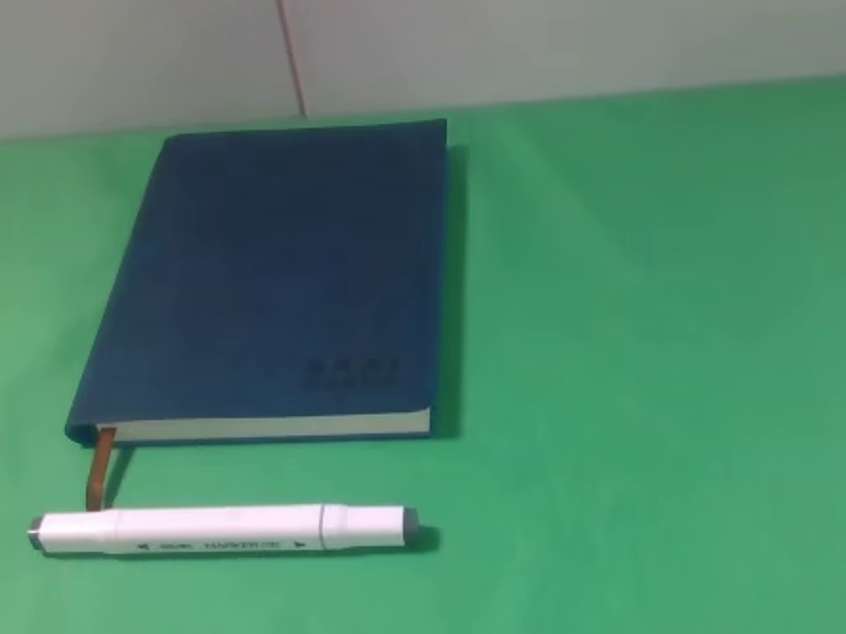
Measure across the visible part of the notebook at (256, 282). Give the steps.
Physical size ≈ 15.8 cm
Endpoints: (113, 286), (442, 278)
Size in pixels = √((442 - 113)² + (286 - 278)²) = 329 px
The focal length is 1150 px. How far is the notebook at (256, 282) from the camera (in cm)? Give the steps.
Distance from the camera = focal length × physical size / size in pixels = 1150 × 15.8 / 329 = 55.2 cm
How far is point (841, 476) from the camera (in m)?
0.462
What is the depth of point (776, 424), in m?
0.484
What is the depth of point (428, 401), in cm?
48.4
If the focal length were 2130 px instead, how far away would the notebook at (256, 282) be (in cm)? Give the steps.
Distance from the camera = focal length × physical size / size in pixels = 2130 × 15.8 / 329 = 102.3 cm
